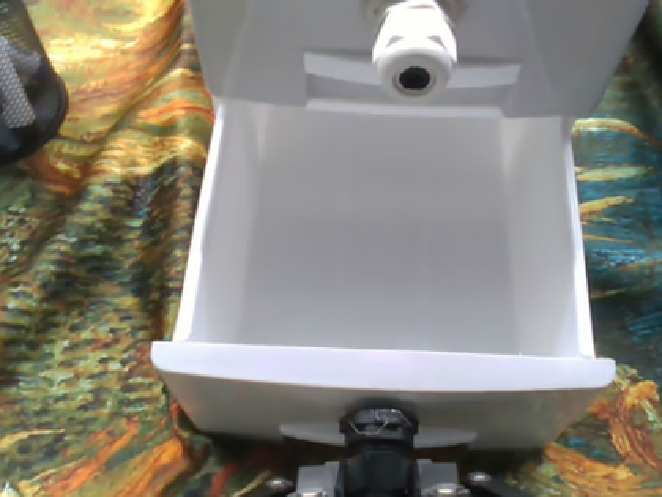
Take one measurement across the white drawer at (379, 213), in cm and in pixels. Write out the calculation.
Real size ≈ 15.2 cm
Opposite edges: (200, 197), (580, 231)
Apparent size = √((580 - 200)² + (231 - 197)²) = 382 px
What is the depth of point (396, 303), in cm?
35.7
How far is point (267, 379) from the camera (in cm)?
20.0
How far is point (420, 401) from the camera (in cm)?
21.0
